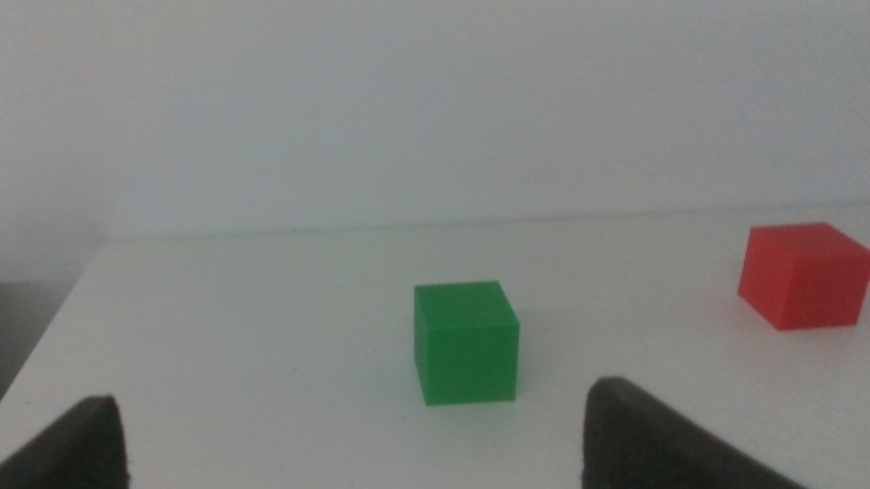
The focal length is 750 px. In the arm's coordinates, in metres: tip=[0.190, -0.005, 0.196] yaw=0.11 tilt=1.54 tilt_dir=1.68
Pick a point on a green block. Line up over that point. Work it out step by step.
Green block: at (464, 315)
Spot straight below the gripper: below the picture
Gap right in the picture: about 0.062 m
Gap up in the picture: about 0.268 m
Picture right, in the arm's axes = (cos(yaw), sin(yaw)) = (cos(0.11), sin(0.11)) = (0.994, 0.110)
Picture up, in the arm's axes = (-sin(yaw), cos(yaw)) = (-0.110, 0.994)
Move = gap right * picture right + gap up * picture up = 0.062 * (0.994, 0.110) + 0.268 * (-0.110, 0.994) = (0.032, 0.273) m
New position = tip + move = (0.190, -0.005) + (0.032, 0.273) = (0.222, 0.268) m
Distance to move = sqrt(0.032^2 + 0.273^2) = 0.275 m
Already lined up (within 0.02 m)? 0.275 >= 0.02, so no
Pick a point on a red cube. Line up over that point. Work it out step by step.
Red cube: at (805, 275)
Spot straight below the gripper: below the picture
Gap right in the picture: about 0.280 m
Gap up in the picture: about 0.318 m
Picture right, in the arm's axes = (cos(yaw), sin(yaw)) = (cos(0.11), sin(0.11)) = (0.994, 0.110)
Picture up, in the arm's axes = (-sin(yaw), cos(yaw)) = (-0.110, 0.994)
Move = gap right * picture right + gap up * picture up = 0.280 * (0.994, 0.110) + 0.318 * (-0.110, 0.994) = (0.243, 0.347) m
New position = tip + move = (0.190, -0.005) + (0.243, 0.347) = (0.433, 0.342) m
Distance to move = sqrt(0.243^2 + 0.347^2) = 0.424 m
Already lined up (within 0.02 m)? 0.424 >= 0.02, so no
